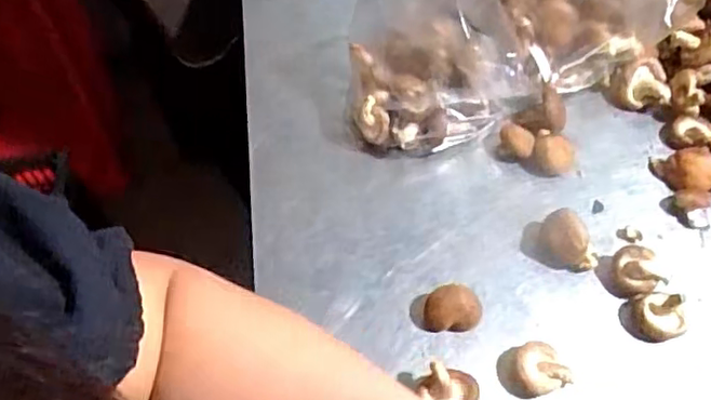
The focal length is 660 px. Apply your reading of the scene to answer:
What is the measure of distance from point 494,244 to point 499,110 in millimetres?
144

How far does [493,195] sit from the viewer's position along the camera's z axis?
0.676 metres

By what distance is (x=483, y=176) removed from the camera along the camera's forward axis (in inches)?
27.14

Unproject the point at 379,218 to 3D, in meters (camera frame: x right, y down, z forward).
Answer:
(0.024, 0.018, 0.650)

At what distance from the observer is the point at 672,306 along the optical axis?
0.562 m

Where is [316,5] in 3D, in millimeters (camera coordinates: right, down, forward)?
(-50, -246, 838)

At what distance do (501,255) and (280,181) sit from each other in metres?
0.245

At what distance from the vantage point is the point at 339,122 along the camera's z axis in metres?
0.727

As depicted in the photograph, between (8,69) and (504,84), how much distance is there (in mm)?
1088

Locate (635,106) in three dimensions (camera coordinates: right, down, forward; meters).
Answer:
(0.297, -0.099, 0.709)

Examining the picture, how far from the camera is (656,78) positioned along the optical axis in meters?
0.716

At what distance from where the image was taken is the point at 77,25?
3.956 ft

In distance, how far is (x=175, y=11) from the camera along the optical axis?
1.090 meters

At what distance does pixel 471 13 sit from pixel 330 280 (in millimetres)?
305

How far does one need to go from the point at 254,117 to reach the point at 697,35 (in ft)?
1.598

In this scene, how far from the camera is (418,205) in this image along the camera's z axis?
2.179 feet

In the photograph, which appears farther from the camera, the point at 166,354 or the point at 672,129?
the point at 672,129

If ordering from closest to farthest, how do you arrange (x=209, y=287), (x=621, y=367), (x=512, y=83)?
(x=209, y=287) → (x=621, y=367) → (x=512, y=83)

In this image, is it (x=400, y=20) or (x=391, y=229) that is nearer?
(x=391, y=229)

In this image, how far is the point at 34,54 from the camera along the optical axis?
1.294 meters

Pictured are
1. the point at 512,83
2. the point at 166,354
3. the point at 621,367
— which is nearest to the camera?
the point at 166,354

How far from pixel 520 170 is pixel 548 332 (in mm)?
173

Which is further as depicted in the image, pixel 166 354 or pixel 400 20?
pixel 400 20
